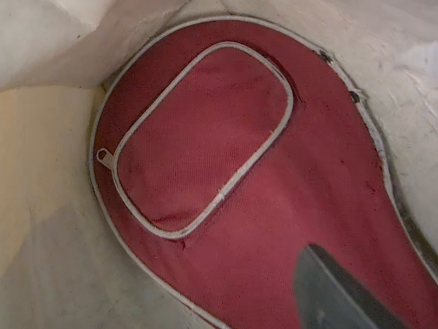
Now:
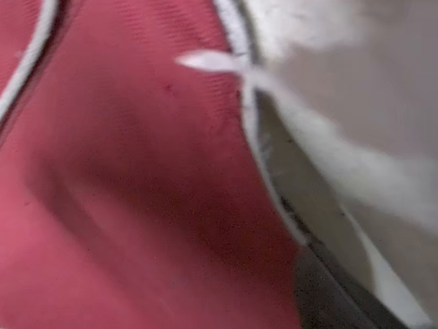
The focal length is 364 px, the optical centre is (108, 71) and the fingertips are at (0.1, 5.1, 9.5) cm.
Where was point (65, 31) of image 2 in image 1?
[290, 129]
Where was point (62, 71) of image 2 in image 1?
[285, 154]
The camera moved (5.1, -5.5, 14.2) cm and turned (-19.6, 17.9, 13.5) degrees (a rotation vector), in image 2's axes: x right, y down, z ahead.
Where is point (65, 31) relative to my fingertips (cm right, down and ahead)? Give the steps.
Match in image 1: (290, 129)
Lens distortion: small
With the camera's turn undone = (290, 129) rotated by (19.6, -17.9, -13.5) degrees = (159, -24)
Disparity in x = 159 - 65 = 94 px
Pixels from centre = 159 - 108 = 51 px
Depth = (focal length * move right - pixels from centre * move ahead) / disparity = (364 * 5.1 - 51 * 14.2) / 94 = (1856.4 - 724.2) / 94 = 1132.2 / 94 = 12.0 cm
Right of the camera = (x - centre x) * depth / focal length = (65 - 108) * 12.0 / 364 = -1.4 cm
Down from the camera = (y - centre y) * depth / focal length = (31 - 71) * 12.0 / 364 = -1.3 cm
Offset = (right, down, depth) - fingertips = (-1.4, -1.3, 12.0) - (0.1, 5.1, 9.5) = (-1.5, -6.4, 2.5) cm
Between the fingers? no
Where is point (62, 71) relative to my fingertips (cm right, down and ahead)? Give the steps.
Match in image 1: (285, 154)
Lens distortion: small
With the camera's turn undone = (285, 154) rotated by (19.6, -17.9, -13.5) degrees = (158, -1)
Disparity in x = 158 - 62 = 96 px
Pixels from centre = 158 - 108 = 50 px
Depth = (focal length * move right - pixels from centre * move ahead) / disparity = (364 * 5.1 - 50 * 14.2) / 96 = (1856.4 - 710) / 96 = 1146.4 / 96 = 11.9 cm
Right of the camera = (x - centre x) * depth / focal length = (62 - 108) * 11.9 / 364 = -1.5 cm
Down from the camera = (y - centre y) * depth / focal length = (71 - 71) * 11.9 / 364 = 0.0 cm
Offset = (right, down, depth) - fingertips = (-1.5, 0.0, 11.9) - (0.1, 5.1, 9.5) = (-1.6, -5.1, 2.4) cm
Between the fingers? no
